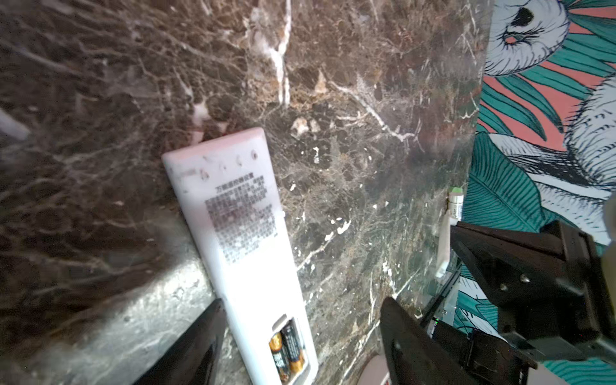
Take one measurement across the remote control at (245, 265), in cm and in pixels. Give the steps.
Real span ≈ 4.9 cm
Edges: (209, 276), (292, 253)
Span in the image = √((292 - 209)² + (276 - 253)²) = 86 px
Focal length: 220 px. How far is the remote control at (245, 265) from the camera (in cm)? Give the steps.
Distance from the camera = focal length × real span / span in the image = 220 × 4.9 / 86 = 12.5 cm
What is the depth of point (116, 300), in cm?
9.5
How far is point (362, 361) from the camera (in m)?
0.276
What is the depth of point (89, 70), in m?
0.080
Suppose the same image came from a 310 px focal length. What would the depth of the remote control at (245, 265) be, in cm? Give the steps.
Distance from the camera = focal length × real span / span in the image = 310 × 4.9 / 86 = 17.7 cm
